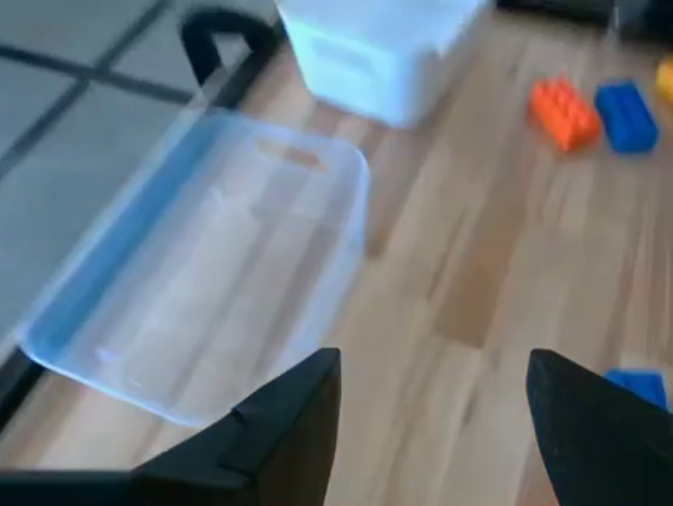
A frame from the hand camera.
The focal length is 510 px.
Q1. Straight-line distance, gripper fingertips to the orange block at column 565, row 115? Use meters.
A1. My estimate: 0.377m.

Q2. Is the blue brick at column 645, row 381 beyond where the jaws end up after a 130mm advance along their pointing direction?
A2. yes

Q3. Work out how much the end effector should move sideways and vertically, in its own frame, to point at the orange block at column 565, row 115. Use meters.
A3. Shift 0.130m right and 0.046m up.

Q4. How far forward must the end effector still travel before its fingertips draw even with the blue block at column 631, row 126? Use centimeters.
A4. Still 33.8cm.

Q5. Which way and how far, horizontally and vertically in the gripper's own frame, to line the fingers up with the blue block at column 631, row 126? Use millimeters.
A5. It's 181mm right and 38mm up in the gripper's frame.

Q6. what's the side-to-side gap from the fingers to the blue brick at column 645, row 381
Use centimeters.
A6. About 13.9cm right, I think.

